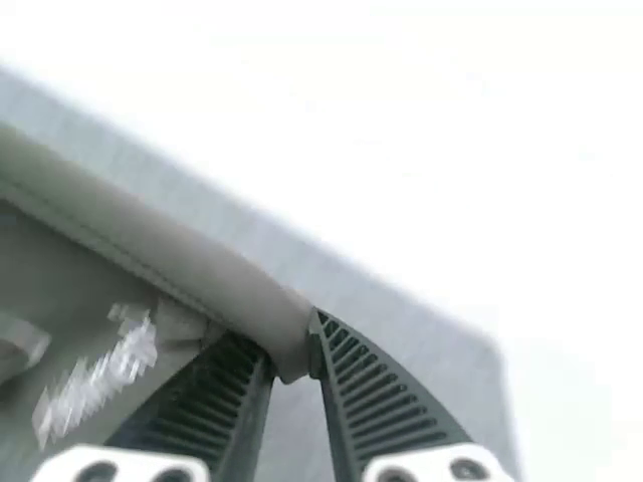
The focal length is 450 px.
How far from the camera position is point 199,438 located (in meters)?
0.083
